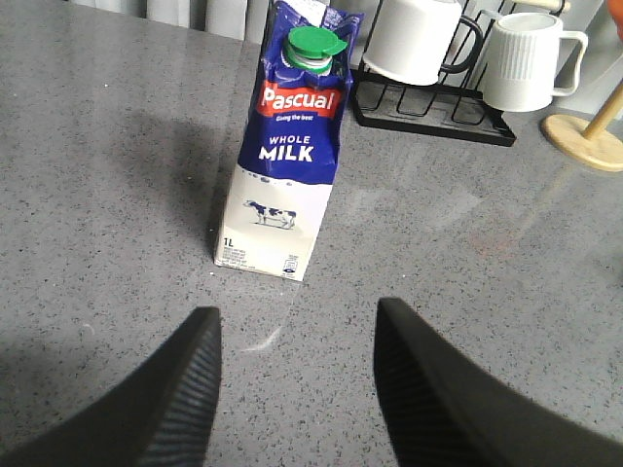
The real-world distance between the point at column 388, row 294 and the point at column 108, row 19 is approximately 20.9 inches.
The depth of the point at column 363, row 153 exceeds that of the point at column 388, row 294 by 6.2 inches.
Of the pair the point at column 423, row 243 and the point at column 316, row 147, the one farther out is the point at column 423, row 243.
